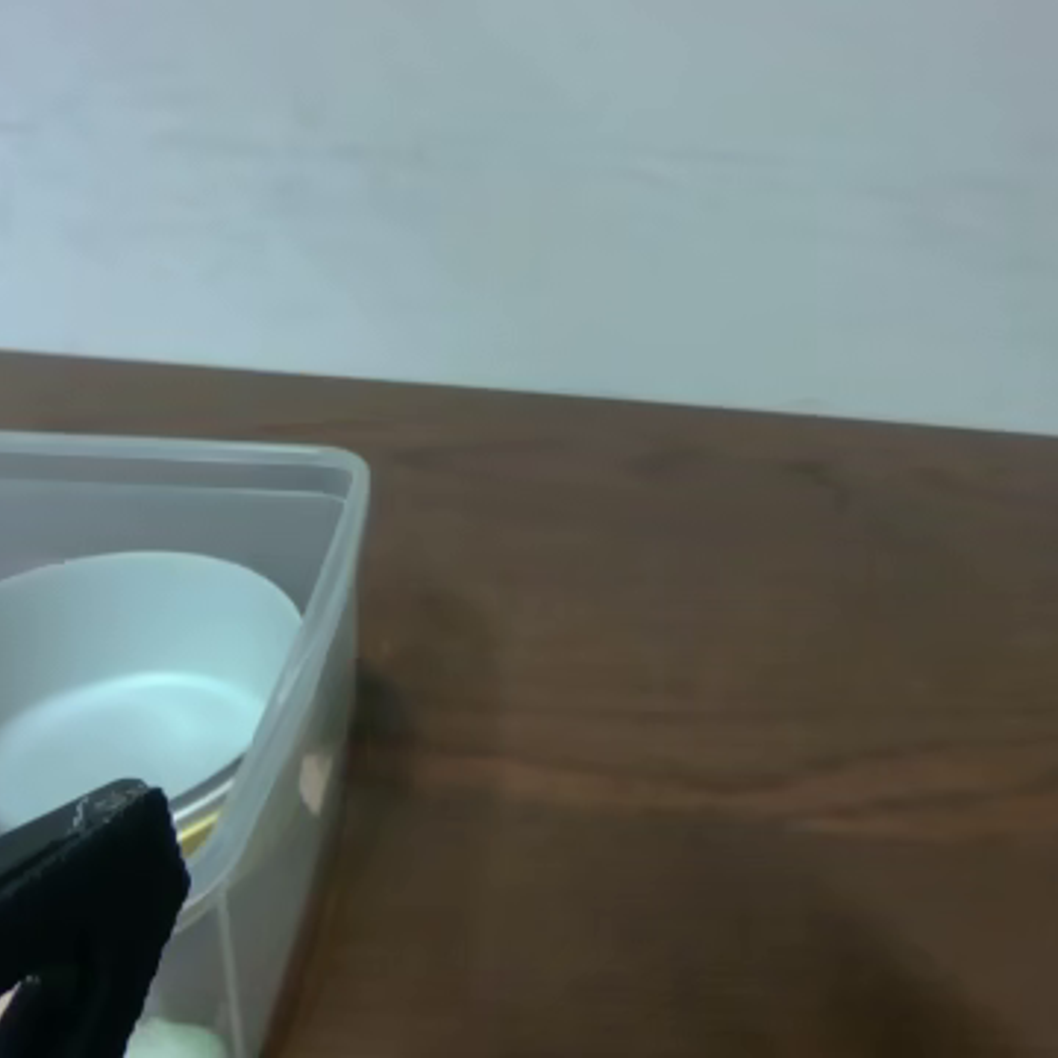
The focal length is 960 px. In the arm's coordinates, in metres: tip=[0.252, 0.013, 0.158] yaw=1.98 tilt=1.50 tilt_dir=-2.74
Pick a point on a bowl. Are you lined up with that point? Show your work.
Bowl: at (83, 677)
Where the gripper would land if it went straight down: below the image
Gap right in the image ≈ -0.172 m
Gap up in the image ≈ 0.177 m
Image right, in the arm's axes = (cos(yaw), sin(yaw)) = (cos(1.98), sin(1.98)) = (-0.398, 0.917)
Image up, in the arm's axes = (-sin(yaw), cos(yaw)) = (-0.917, -0.398)
Move = gap right × image right + gap up × image up = -0.172 × (-0.398, 0.917) + 0.177 × (-0.917, -0.398) = (-0.094, -0.228) m
Target = tip + move = (0.252, 0.013) + (-0.094, -0.228) = (0.158, -0.215) m
Distance to move = √((-0.094)² + (-0.228)²) = 0.247 m
Lined up (within 0.02 m)? 0.247 ≥ 0.02, so no
